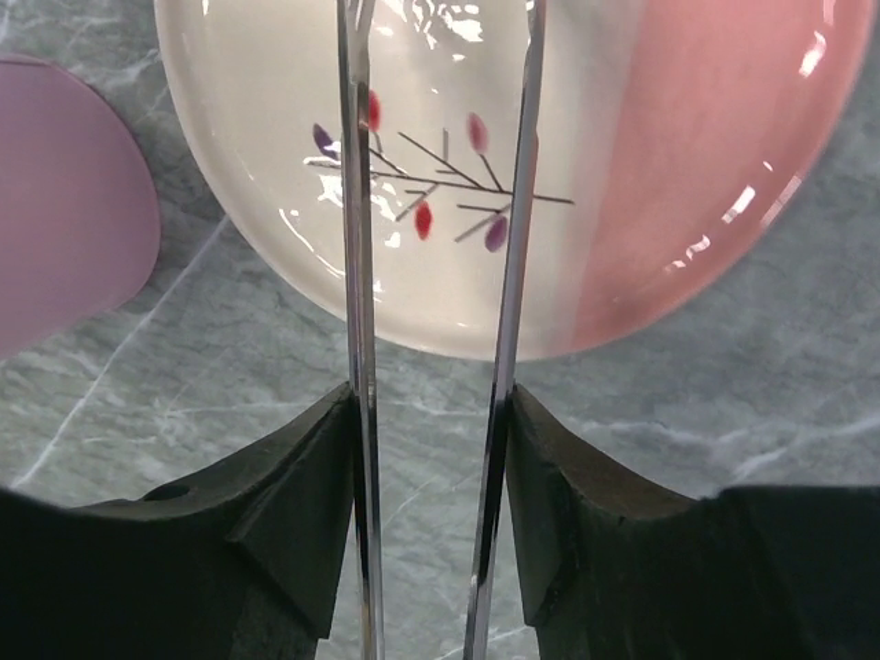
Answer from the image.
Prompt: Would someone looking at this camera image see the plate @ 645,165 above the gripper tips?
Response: yes

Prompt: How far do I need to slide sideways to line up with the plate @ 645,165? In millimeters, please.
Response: right 66 mm

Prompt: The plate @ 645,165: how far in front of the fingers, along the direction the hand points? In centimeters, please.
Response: about 6.6 cm

